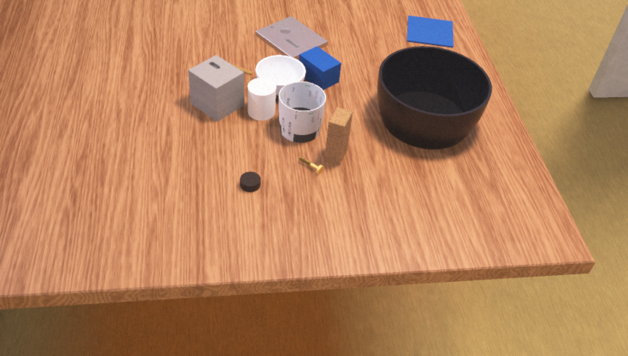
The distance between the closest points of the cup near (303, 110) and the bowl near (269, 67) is 3.2 cm.
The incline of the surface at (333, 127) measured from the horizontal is 89°.
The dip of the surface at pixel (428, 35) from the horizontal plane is 0°.
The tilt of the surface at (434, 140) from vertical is 16°.
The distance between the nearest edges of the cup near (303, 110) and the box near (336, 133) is 2.8 cm.
